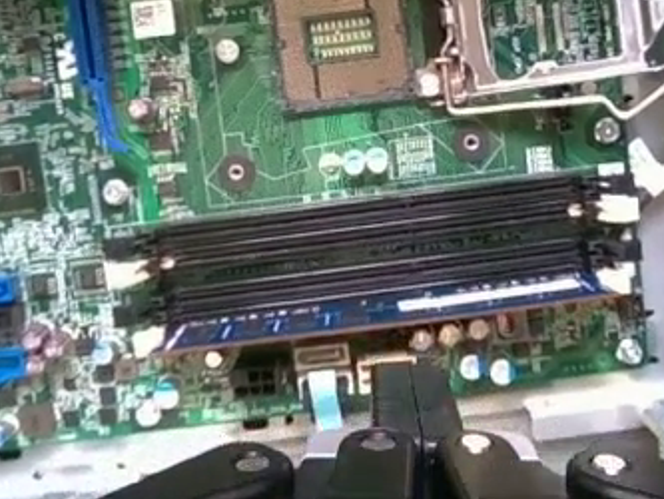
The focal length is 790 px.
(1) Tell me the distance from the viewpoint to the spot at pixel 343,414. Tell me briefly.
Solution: Approximately 247 millimetres.
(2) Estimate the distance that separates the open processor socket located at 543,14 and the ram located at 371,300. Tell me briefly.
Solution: They're about 104 millimetres apart.
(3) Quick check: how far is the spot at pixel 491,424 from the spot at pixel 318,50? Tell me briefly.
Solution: Close to 139 millimetres.
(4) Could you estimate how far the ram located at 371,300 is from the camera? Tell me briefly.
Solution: About 244 millimetres.
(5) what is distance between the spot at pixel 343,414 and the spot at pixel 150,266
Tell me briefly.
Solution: They're about 74 millimetres apart.
